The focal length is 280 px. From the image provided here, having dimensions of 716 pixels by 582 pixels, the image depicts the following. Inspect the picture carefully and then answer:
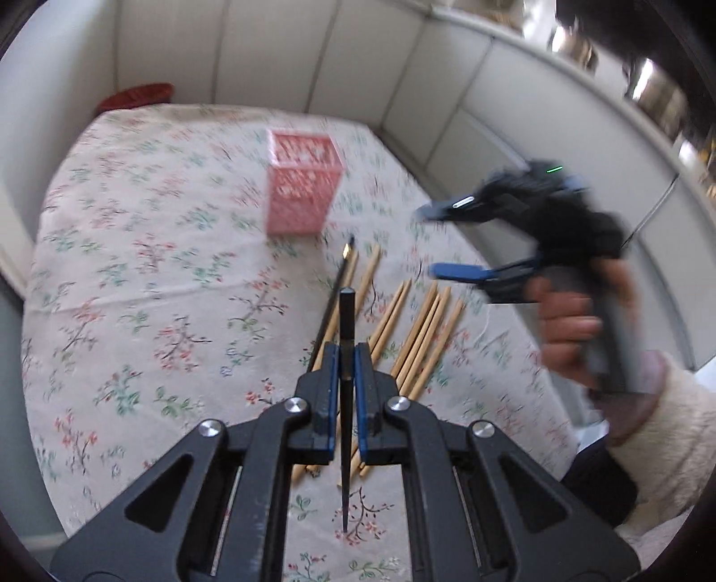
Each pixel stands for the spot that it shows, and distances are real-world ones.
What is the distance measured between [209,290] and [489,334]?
1.107 ft

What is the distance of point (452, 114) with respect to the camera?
83.2cm

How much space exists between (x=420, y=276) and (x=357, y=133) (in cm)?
38.0

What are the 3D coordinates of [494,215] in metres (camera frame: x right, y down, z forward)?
(0.105, -0.048, 0.170)

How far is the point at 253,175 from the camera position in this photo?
0.36 metres

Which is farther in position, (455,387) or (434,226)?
(434,226)

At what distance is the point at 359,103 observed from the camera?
1040 millimetres

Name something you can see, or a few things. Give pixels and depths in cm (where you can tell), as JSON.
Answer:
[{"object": "black chopstick", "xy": [347, 323]}, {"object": "pink lattice holder", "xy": [304, 184], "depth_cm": 25.1}, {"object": "fuzzy cream sleeve", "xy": [667, 430]}, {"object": "floral cloth", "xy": [157, 278], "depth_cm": 23.2}]

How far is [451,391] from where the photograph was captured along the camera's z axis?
26.1 cm

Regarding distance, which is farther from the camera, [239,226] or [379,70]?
[379,70]

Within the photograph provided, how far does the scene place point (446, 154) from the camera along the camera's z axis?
916 mm

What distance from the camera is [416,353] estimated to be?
10.76 inches

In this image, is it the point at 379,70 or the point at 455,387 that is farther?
the point at 379,70

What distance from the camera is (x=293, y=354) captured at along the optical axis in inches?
9.42

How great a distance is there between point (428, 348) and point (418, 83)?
1141 mm

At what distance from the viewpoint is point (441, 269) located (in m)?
0.25

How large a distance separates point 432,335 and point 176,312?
0.27 m

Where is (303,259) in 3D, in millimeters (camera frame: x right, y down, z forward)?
(-48, -26, 306)
